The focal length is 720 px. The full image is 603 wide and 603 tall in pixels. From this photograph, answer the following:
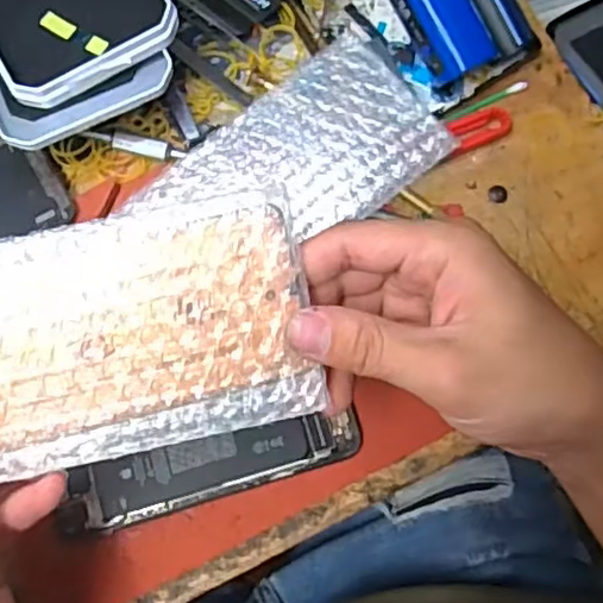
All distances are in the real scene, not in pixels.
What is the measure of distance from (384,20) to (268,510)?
293 mm

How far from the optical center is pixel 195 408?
0.284 m

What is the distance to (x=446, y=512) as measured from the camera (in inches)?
21.14

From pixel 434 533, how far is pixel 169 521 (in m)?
0.234

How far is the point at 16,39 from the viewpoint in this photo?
363mm

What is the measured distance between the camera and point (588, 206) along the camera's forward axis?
416mm

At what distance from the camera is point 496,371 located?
0.260 meters

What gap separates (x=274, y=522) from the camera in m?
0.370

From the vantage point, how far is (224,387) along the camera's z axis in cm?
28.3

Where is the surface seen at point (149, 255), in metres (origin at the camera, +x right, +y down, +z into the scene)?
(-0.058, -0.018, 0.270)

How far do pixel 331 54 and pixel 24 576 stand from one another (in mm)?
312

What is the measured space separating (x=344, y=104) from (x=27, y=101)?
6.59 inches

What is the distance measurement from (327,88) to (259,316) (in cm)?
17.2

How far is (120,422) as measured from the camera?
282 millimetres

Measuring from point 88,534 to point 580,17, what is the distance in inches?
16.77

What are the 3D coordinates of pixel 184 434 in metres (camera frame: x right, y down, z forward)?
(-0.046, 0.052, 0.288)

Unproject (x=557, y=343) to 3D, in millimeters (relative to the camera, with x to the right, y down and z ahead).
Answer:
(92, 15, 265)

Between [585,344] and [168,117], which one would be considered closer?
[585,344]

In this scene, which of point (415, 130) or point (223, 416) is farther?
point (415, 130)

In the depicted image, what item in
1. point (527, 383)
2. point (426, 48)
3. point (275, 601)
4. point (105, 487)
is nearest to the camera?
point (527, 383)

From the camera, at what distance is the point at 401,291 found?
0.982 ft

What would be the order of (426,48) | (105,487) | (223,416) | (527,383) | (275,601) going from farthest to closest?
(275,601), (426,48), (105,487), (223,416), (527,383)

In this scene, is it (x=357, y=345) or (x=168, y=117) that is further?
(x=168, y=117)
